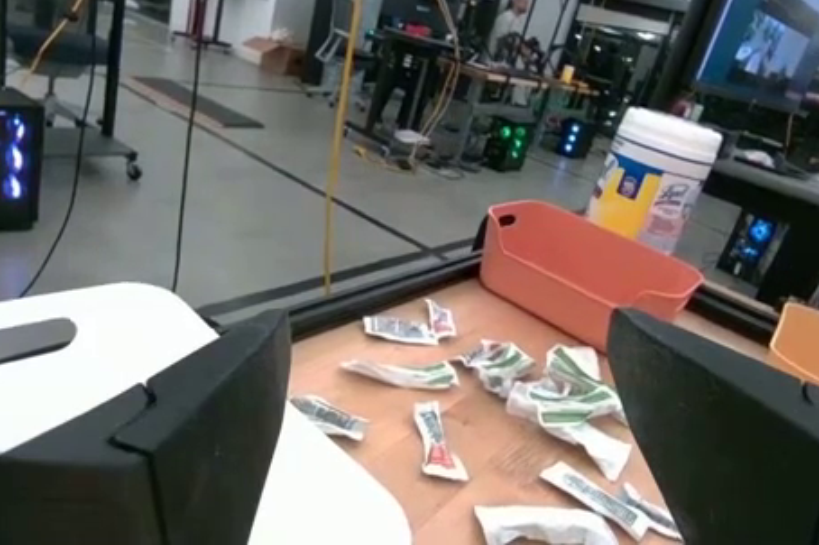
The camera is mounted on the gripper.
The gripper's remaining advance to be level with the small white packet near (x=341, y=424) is 185 millimeters.
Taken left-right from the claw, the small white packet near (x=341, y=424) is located 41 millimeters left.
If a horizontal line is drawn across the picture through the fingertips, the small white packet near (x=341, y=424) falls below it.
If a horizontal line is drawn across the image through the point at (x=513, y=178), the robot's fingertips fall below it.
